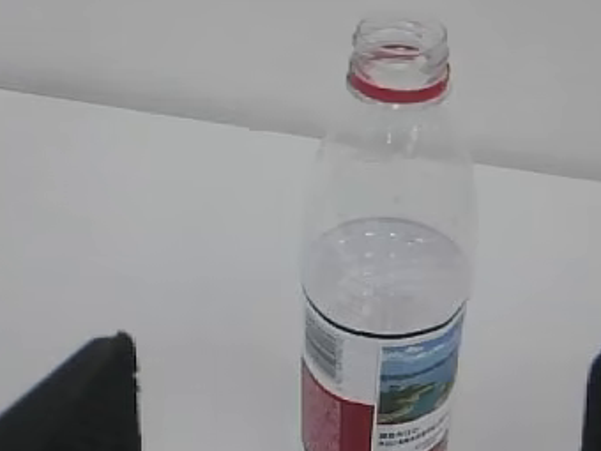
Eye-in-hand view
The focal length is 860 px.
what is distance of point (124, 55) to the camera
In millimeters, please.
622 millimeters
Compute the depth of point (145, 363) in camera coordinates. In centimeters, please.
45 centimeters
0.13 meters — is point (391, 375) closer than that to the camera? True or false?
False
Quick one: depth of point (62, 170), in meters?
0.58 meters
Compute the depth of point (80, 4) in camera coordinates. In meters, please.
0.60 meters
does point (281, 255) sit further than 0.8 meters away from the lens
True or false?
False
